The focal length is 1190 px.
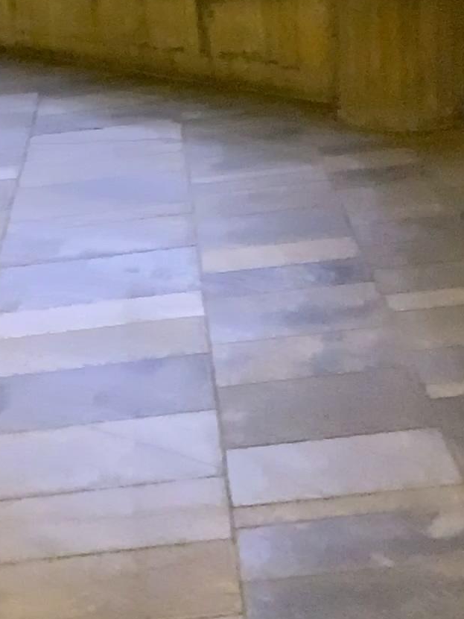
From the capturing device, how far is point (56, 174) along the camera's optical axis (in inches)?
162

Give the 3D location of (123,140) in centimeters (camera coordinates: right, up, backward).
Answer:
(-40, 63, -438)

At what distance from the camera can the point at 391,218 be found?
3.51m

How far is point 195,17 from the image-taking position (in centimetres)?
484

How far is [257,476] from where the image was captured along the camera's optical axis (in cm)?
241

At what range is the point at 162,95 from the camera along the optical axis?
4.85m

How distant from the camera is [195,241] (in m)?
3.48

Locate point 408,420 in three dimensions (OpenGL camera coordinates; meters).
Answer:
(0.37, -0.23, -2.54)

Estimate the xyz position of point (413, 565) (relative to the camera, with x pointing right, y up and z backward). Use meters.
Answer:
(0.31, -0.44, -2.13)

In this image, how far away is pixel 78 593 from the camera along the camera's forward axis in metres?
2.13

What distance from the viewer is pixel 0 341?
3001 mm

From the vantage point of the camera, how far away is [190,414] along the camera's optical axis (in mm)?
2633
